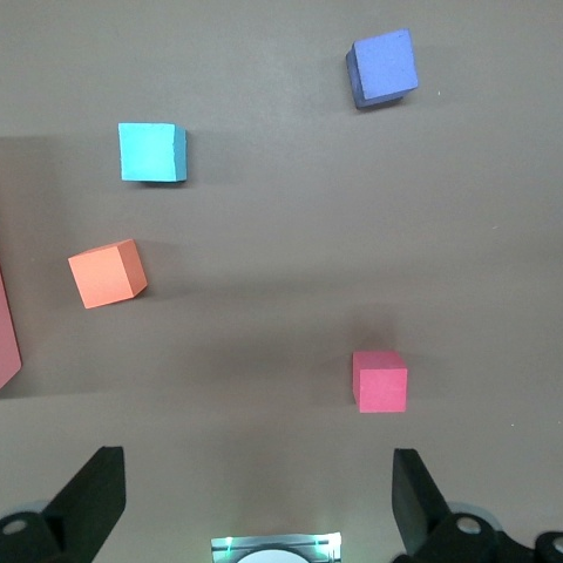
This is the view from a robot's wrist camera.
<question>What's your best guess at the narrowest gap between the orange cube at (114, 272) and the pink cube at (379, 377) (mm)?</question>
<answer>274 millimetres</answer>
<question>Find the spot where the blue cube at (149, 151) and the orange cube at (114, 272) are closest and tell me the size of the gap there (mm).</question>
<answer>73 millimetres</answer>
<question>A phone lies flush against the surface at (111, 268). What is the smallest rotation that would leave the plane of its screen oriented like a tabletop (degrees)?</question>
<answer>3°</answer>
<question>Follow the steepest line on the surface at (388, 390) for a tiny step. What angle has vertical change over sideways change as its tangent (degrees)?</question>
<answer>1°</answer>
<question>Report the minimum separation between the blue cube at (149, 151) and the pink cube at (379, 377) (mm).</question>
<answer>300 millimetres</answer>
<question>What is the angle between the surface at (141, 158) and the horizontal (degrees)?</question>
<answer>0°</answer>
